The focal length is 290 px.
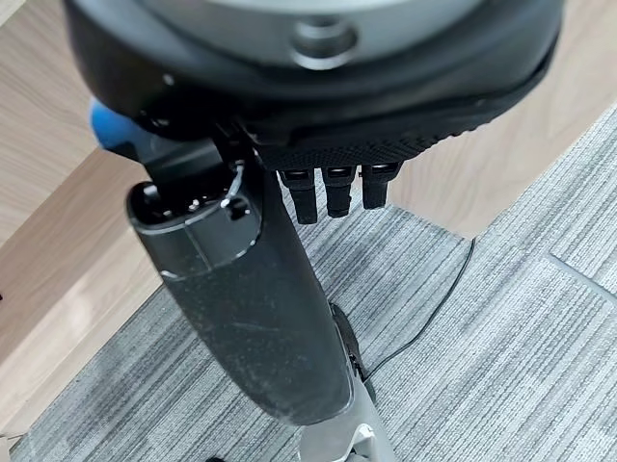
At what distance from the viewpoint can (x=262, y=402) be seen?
0.307 ft

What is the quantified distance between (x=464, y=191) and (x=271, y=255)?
0.36 metres

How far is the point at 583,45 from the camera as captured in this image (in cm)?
15.7

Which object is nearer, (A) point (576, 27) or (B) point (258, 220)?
(B) point (258, 220)

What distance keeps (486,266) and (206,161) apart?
61.3 cm

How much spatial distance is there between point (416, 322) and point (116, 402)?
619 millimetres

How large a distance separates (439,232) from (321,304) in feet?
1.85

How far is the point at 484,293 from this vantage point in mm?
544

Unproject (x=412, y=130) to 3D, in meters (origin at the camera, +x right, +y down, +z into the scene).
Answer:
(0.022, -0.023, 0.060)

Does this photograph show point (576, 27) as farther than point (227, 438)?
No

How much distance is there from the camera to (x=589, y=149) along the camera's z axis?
56.6 cm

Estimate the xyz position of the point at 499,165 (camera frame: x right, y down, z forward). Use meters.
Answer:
(0.192, -0.076, 0.290)

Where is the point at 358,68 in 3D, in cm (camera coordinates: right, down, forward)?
(0.8, -2.7, 4.6)

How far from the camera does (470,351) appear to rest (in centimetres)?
52.4

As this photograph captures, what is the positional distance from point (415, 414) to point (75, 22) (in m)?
0.63

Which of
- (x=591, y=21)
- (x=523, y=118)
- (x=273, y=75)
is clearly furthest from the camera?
(x=523, y=118)

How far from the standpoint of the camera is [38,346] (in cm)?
59.1

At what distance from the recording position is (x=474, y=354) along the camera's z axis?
0.52 meters

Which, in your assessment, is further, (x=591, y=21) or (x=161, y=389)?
(x=161, y=389)

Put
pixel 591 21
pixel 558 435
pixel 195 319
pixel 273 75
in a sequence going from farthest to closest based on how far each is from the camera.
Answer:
pixel 558 435 > pixel 591 21 > pixel 195 319 > pixel 273 75

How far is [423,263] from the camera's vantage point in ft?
1.89

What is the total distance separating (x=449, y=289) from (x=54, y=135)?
900mm

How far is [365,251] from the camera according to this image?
597mm
